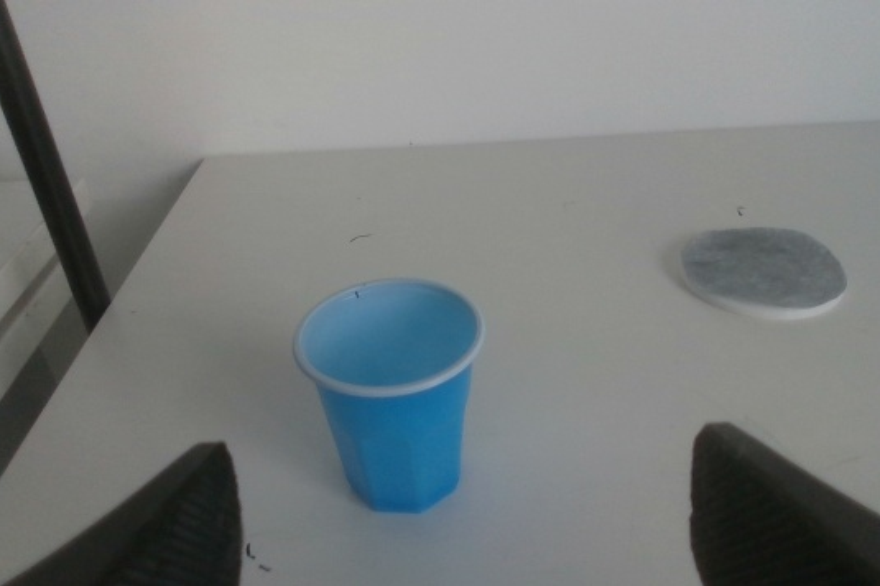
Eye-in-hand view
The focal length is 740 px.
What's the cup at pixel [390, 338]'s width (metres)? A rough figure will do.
Approx. 0.06 m.

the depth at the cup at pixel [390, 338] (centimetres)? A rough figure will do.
Approx. 33 cm.

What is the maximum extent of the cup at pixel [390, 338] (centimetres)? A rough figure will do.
Approx. 9 cm.

